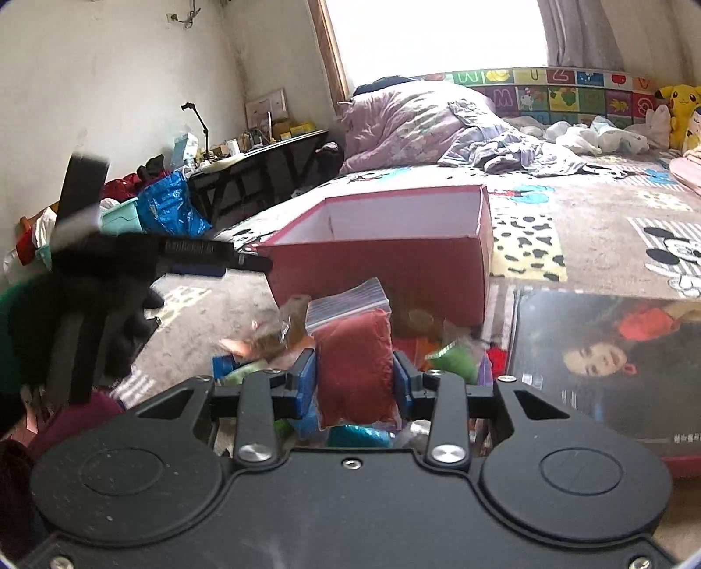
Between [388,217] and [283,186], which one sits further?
[283,186]

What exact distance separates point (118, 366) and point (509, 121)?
1784 millimetres

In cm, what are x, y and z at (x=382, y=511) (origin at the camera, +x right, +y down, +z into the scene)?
(0.5, 3.7, 4.3)

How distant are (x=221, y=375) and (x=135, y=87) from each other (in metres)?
1.998

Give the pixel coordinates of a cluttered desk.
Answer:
(262, 158)

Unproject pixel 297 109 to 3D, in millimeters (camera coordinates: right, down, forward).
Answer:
(-380, -1203, 2017)

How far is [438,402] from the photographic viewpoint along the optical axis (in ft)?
0.254

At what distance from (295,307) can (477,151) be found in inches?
38.02

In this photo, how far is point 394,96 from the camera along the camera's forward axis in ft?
4.347

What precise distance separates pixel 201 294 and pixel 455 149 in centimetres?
103.6

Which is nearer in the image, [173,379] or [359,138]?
[173,379]

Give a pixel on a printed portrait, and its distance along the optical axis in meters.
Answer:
(604,358), 0.217 meters

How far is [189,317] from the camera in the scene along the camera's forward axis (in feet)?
1.671

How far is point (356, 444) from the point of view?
0.224 meters

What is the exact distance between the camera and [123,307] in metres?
0.193

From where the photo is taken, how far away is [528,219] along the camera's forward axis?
0.571m

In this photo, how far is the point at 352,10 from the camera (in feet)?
5.081

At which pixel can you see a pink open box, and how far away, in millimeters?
(394, 262), 340 millimeters

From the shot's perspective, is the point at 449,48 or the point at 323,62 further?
the point at 323,62

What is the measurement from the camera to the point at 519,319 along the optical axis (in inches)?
11.55
